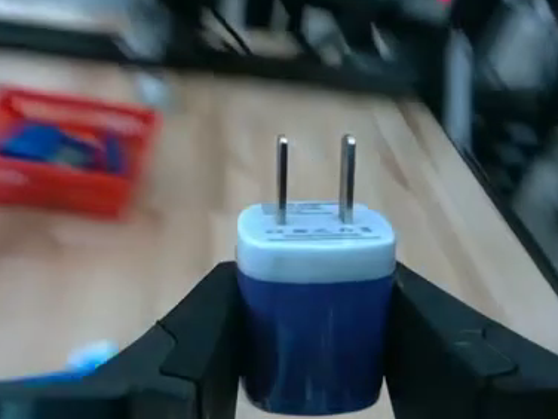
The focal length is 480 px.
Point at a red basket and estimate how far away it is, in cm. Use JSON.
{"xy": [9, 182], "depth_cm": 38.1}
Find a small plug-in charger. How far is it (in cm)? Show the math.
Pixel: (315, 253)
Endpoints: (240, 277), (392, 274)
Apparent span = √((392 − 240)² + (277 − 274)²) = 152 px
Physical span ≈ 2.8 cm
Depth = focal length × physical span / apparent span = 480 × 2.8 / 152 = 8.8 cm
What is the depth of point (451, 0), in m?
0.63
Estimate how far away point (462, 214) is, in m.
0.51
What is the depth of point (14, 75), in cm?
56.9
